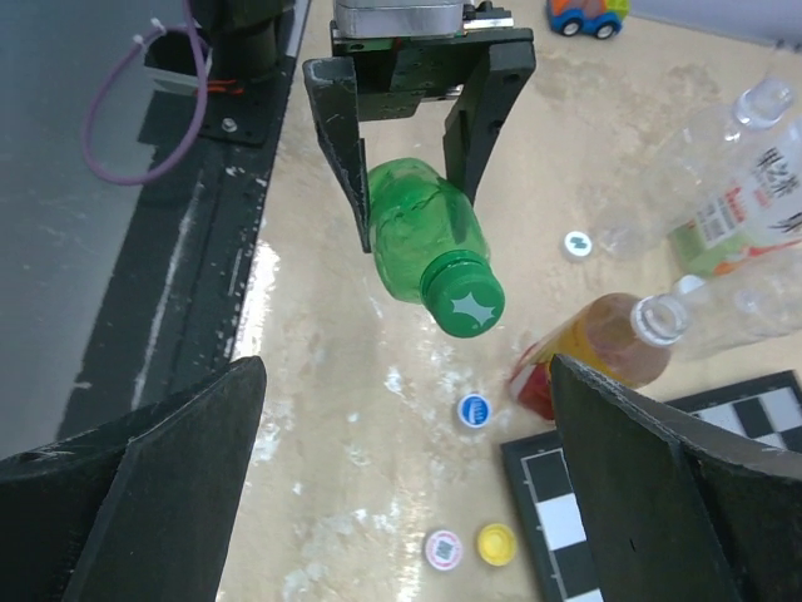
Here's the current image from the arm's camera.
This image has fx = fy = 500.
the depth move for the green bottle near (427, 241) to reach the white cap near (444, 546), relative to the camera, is farther
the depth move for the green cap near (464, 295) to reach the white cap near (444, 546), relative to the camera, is farther
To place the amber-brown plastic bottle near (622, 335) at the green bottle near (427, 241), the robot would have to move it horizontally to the left in the image.
